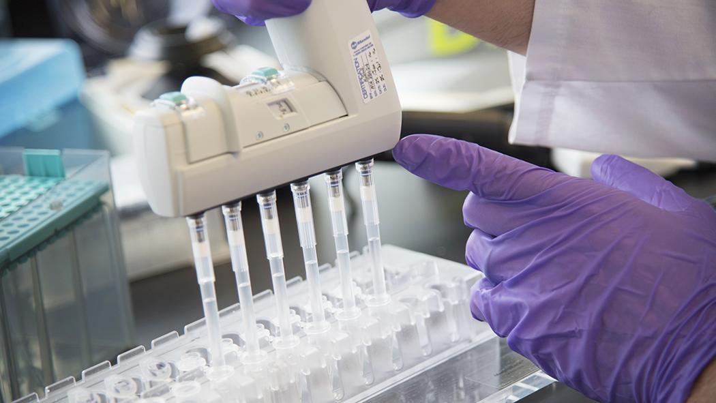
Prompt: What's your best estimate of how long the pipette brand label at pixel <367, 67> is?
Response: 0.033 meters.

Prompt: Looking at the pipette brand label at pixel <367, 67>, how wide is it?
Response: 0.014 meters.

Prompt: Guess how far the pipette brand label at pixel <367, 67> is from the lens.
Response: 0.627 meters.

